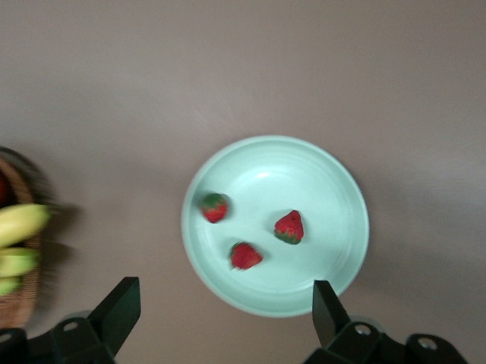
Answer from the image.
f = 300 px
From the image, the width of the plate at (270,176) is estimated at 20.1 centimeters.
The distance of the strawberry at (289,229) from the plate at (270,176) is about 6.3 centimeters.
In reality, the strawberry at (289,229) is 3.1 centimeters wide.
